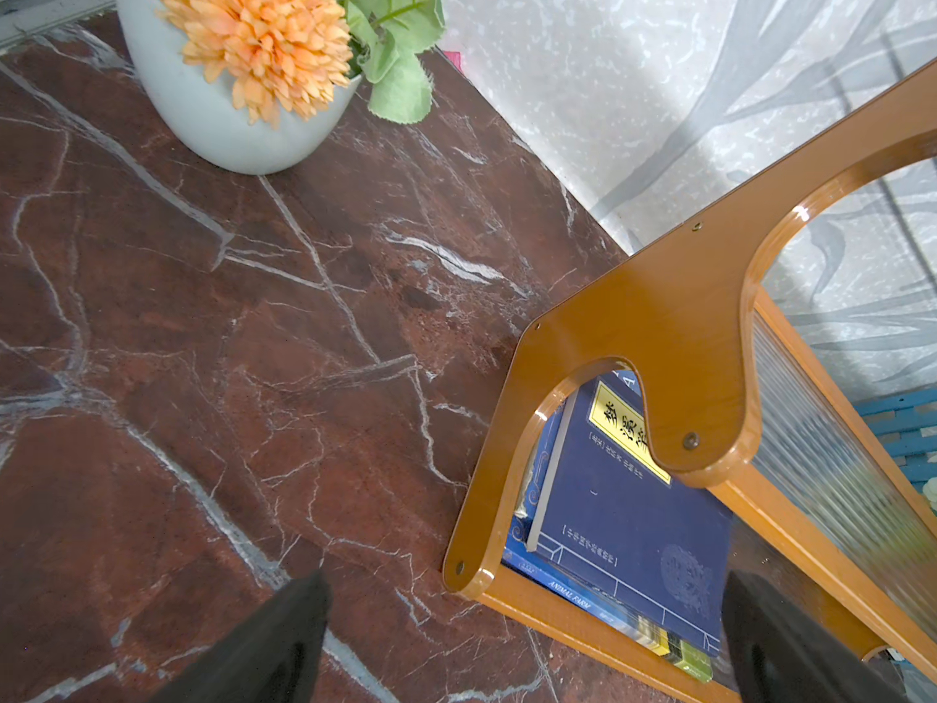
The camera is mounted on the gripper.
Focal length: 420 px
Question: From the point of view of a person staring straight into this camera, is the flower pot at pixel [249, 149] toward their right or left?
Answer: right

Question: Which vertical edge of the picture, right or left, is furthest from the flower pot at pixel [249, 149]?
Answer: right

